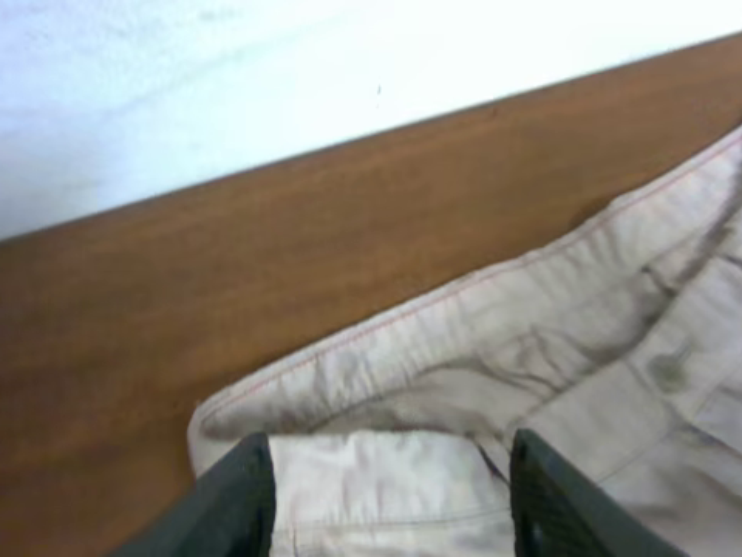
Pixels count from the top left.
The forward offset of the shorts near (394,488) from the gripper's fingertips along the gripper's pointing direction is 0.099 m.
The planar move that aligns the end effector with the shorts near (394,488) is 0.000 m to the right and 0.121 m down.
